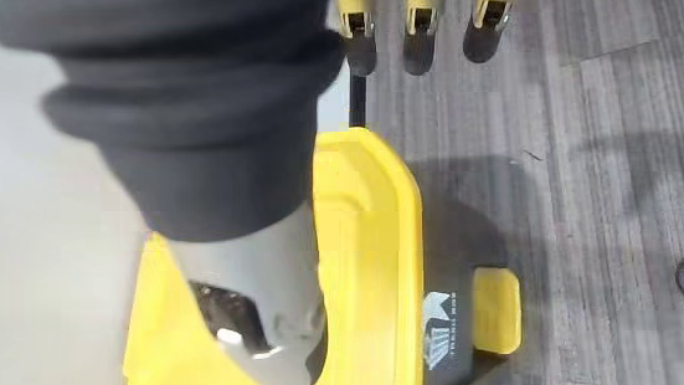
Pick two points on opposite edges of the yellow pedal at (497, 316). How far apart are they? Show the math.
Actual size: about 12.2 cm
Edges: (497, 268), (497, 353)
Size in the image = 353 - 268 = 85 px
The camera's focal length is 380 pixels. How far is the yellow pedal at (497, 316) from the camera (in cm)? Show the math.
Distance = focal length * actual size / size in the image = 380 * 12.2 / 85 = 54.5 cm
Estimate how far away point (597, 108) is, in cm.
60.4
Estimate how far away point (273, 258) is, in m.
0.062
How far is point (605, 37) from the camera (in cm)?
62.1
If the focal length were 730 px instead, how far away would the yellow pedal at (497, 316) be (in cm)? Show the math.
Distance = focal length * actual size / size in the image = 730 * 12.2 / 85 = 104.8 cm
